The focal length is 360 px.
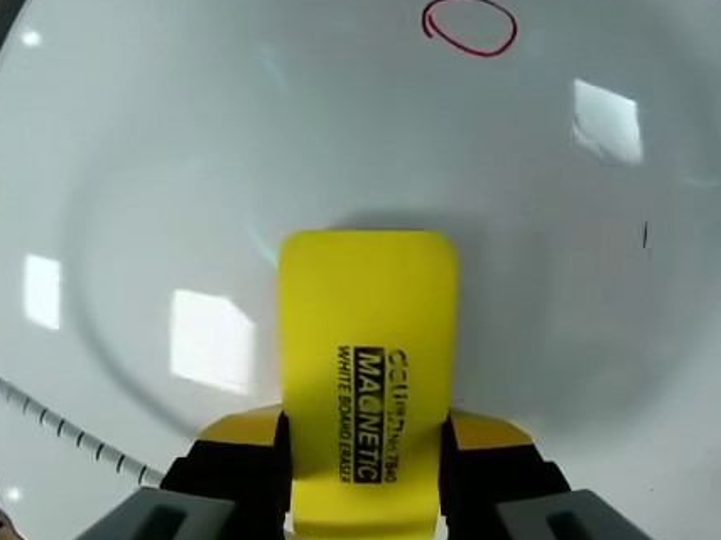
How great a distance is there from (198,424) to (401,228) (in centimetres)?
11.2

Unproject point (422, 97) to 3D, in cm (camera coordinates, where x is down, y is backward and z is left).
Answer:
(-6.3, -11.8, -2.3)

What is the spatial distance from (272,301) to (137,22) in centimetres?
16.6

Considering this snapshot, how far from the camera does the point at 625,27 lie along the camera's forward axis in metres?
0.110

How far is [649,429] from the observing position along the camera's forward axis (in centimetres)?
11.3

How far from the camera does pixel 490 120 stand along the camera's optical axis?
0.384 feet

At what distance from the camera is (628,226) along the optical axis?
114 millimetres

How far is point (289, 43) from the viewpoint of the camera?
121 mm

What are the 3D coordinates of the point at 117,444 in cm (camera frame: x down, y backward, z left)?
(8.7, -12.9, 11.9)

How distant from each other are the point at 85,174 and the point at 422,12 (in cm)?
17.0

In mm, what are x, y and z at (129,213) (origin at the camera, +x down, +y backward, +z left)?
(-23, -126, 98)

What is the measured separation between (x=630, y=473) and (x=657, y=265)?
101mm

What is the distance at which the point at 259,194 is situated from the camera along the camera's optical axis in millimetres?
123

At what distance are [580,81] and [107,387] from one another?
0.820 feet

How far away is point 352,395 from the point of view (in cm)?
8.8

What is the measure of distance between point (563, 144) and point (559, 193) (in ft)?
0.066

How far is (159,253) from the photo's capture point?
0.412 ft

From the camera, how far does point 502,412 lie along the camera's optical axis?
0.118 m
